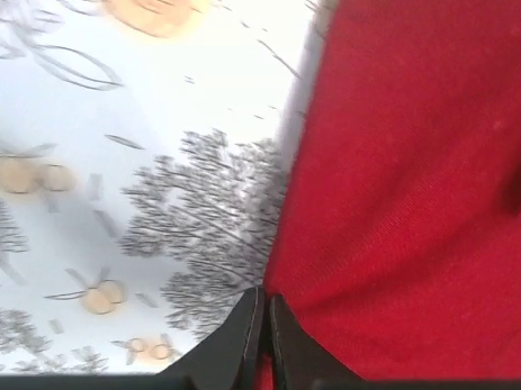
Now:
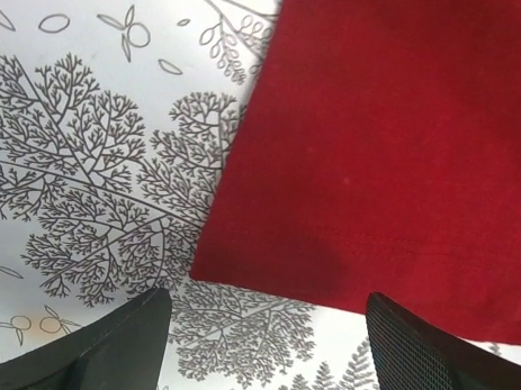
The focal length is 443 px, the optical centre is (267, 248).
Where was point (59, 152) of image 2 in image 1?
[227, 210]
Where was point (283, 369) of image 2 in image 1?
out of view
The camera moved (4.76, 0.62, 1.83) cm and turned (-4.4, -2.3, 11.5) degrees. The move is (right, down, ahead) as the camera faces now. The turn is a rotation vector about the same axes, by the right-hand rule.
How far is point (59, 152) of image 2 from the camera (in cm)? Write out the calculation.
Match in image 1: (227, 210)
Lens distortion: small
With the camera's turn undone = (227, 210) rotated by (4.4, 2.3, -11.5) degrees = (234, 183)
Parallax in x = 234 - 59 = 175 px
Pixels from centre = 234 - 267 = -33 px
Depth = (focal length * move right - pixels from centre * move ahead) / parallax = (443 * 4.76 - (-33) * 1.83) / 175 = (2108.68 - (-60.39)) / 175 = 2169.07 / 175 = 12.4 cm
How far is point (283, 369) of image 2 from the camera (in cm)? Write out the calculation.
Match in image 1: out of view, so can't triangulate
Depth ~ 18.1 cm
